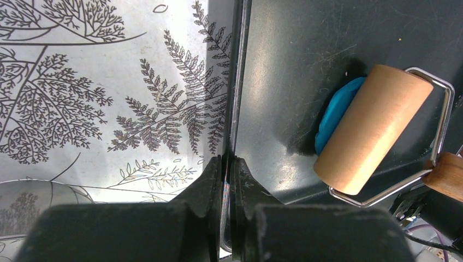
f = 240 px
forward distance from the fingertips along the gripper's axis to the roller handle = 0.015 m
the roller handle side relative to gripper (left/right) = right
